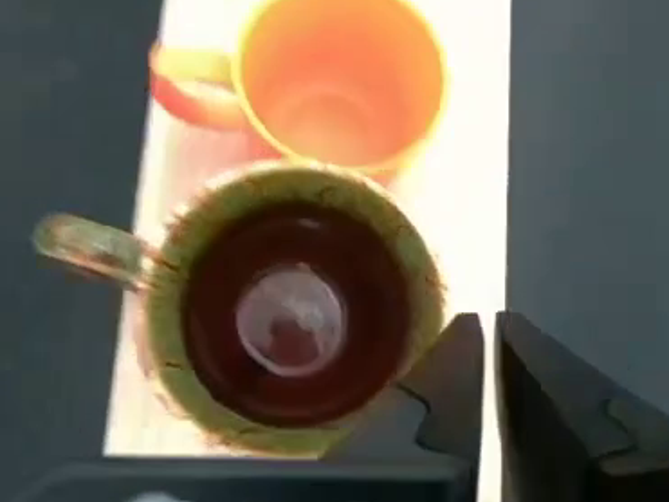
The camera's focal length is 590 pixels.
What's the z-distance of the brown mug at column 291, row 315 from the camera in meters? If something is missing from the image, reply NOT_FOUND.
0.280 m
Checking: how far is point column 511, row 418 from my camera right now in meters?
0.086 m
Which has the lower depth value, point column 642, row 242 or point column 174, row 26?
Point column 174, row 26
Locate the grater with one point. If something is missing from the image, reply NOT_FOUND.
NOT_FOUND
